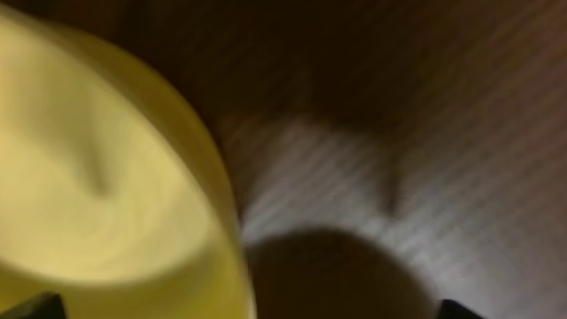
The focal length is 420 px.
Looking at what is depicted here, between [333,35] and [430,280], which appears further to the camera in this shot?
[430,280]

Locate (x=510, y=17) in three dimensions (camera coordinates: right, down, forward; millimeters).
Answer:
(48, -30, 95)

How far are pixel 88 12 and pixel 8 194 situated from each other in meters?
0.064

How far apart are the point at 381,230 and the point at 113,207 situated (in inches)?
3.04

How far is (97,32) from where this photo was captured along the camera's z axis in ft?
0.322

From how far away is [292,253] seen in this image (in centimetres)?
11.8

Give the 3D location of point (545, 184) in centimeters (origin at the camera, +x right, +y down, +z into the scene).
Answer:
(6.4, 0.6, 10.8)

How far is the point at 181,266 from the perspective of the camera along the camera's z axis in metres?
0.128

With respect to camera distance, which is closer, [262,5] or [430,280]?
[262,5]

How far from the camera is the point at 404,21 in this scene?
0.314 ft

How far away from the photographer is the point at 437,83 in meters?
0.100

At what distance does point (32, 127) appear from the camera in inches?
4.40

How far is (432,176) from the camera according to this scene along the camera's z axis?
0.108 m

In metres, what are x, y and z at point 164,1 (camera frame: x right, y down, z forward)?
(-0.027, -0.036, 0.096)

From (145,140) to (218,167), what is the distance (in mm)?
22

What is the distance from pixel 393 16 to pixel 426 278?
0.232 feet

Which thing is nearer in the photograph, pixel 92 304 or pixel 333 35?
pixel 333 35

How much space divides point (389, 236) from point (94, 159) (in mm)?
84

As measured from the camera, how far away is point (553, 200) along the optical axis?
0.109 metres

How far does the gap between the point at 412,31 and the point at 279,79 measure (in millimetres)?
31

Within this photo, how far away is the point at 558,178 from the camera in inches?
4.22
